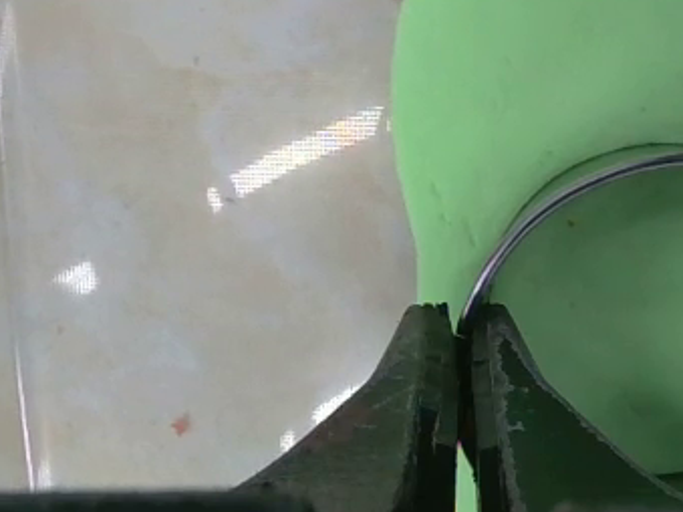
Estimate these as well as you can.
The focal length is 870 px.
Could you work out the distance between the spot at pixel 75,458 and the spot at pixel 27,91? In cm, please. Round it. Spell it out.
eight centimetres

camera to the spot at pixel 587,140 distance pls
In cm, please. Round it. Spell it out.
fifteen centimetres

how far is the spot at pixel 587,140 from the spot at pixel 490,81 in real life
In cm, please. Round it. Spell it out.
two centimetres

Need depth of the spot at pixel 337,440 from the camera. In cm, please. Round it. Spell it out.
nine centimetres

